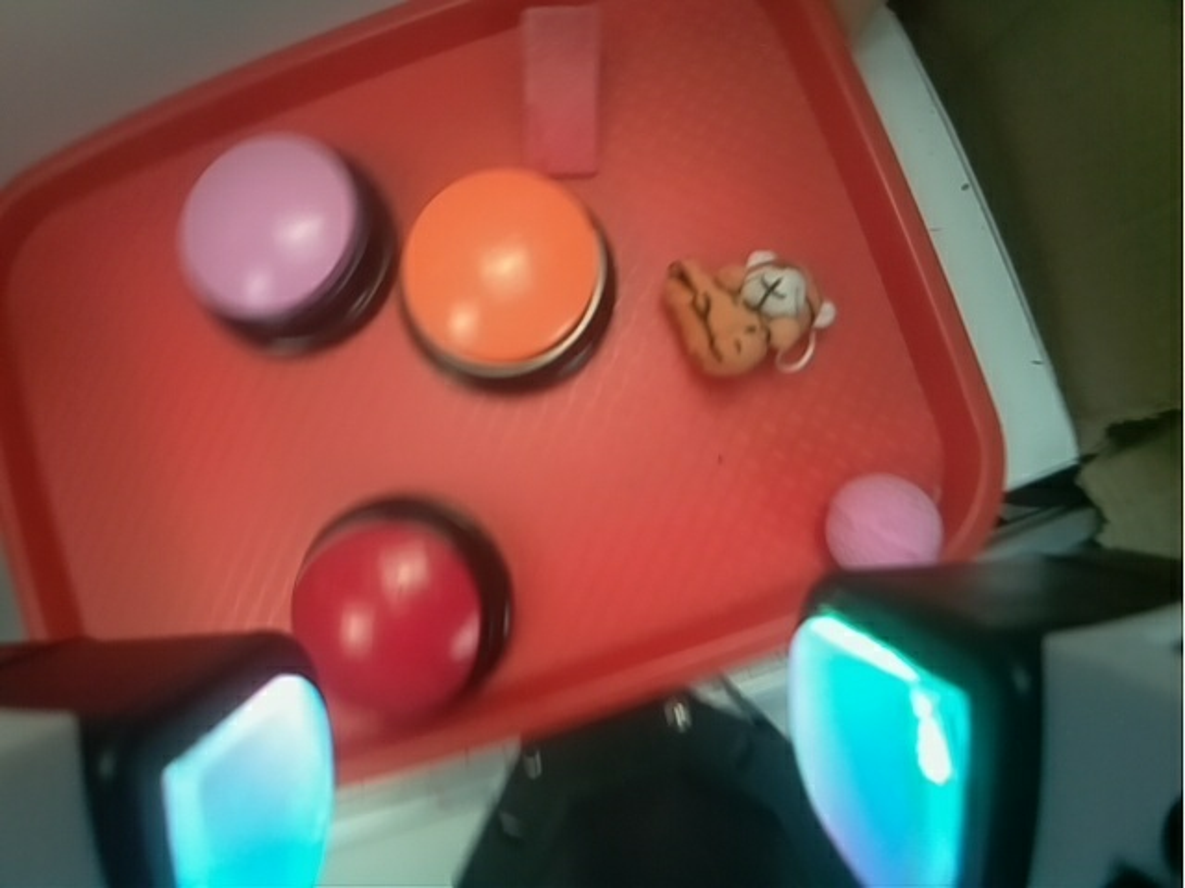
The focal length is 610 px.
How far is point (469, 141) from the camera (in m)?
0.26
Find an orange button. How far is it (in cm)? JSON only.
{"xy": [504, 258], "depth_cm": 22.2}
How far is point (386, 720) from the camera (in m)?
0.24
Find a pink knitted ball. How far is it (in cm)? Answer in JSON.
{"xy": [882, 518], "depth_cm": 21.4}
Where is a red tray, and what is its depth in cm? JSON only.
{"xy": [652, 494], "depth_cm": 25.0}
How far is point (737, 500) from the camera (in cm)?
24.9
